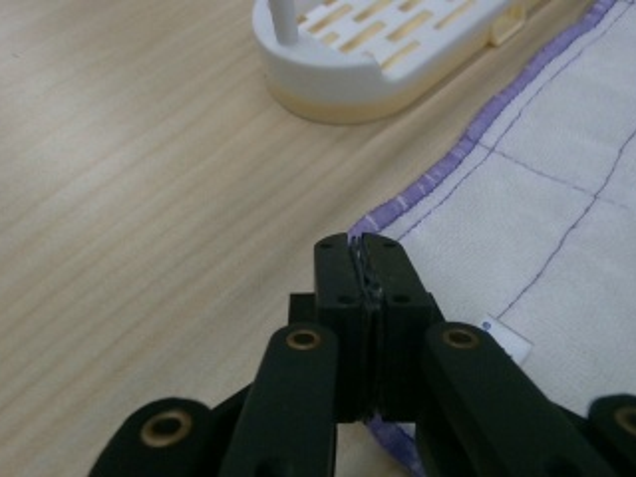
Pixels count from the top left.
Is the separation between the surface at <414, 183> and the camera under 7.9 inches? Yes.
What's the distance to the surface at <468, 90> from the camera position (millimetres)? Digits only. 157
